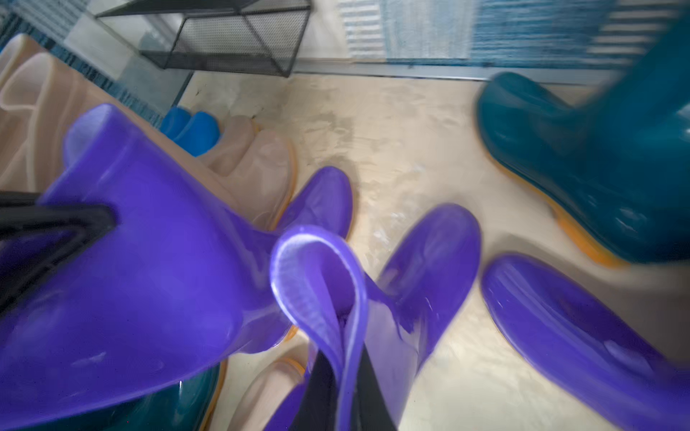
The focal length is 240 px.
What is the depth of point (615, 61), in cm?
31.0
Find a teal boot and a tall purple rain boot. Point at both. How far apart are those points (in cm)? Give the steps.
Teal boot: at (602, 154), depth ≈ 19.6 cm
Tall purple rain boot: at (573, 340), depth ≈ 19.0 cm
Offset in the image plane ≈ 14.0 cm
Depth offset = 19.6 - 19.0 = 0.6 cm
Straight-line distance = sqrt(offset in the image plane^2 + depth offset^2) = sqrt(14.0^2 + 0.6^2) = 14.0 cm
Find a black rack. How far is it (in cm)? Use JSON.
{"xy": [216, 48], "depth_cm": 51.3}
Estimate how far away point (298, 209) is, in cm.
34.8
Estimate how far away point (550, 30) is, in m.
0.307
